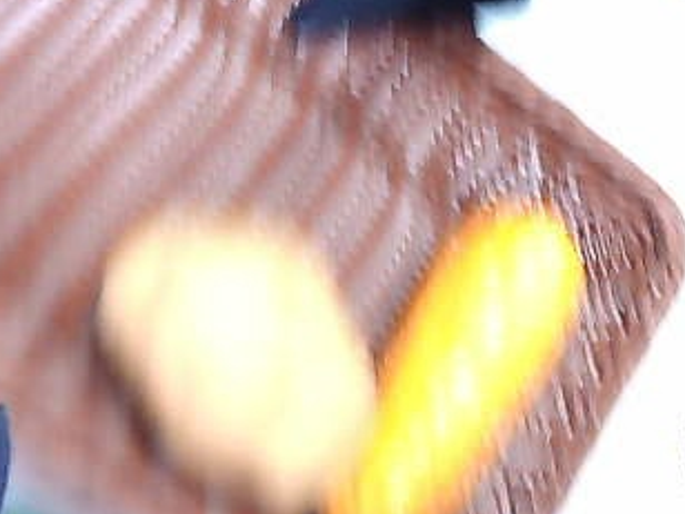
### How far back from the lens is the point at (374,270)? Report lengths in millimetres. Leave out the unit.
391

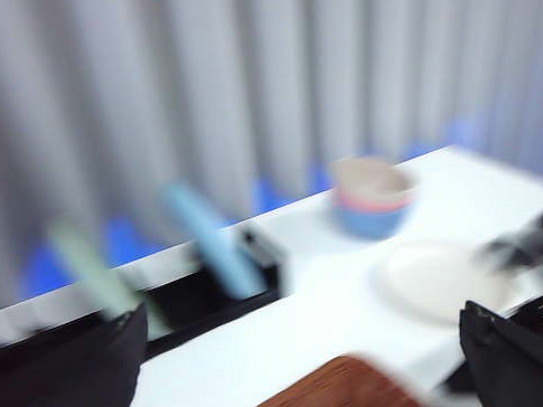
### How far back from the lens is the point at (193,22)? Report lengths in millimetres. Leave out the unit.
752

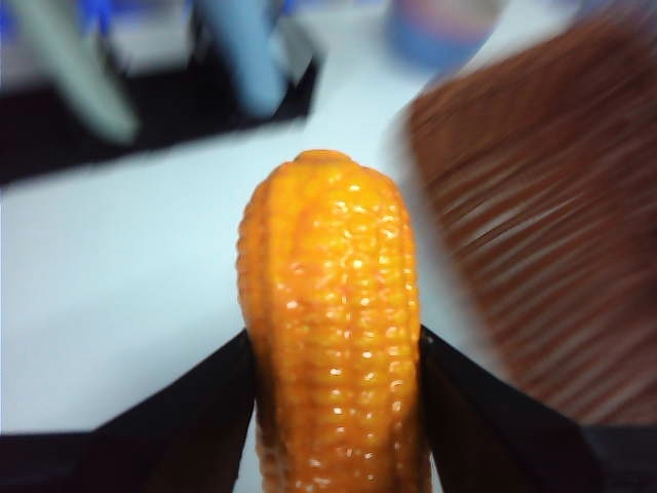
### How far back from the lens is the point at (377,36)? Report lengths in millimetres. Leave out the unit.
643

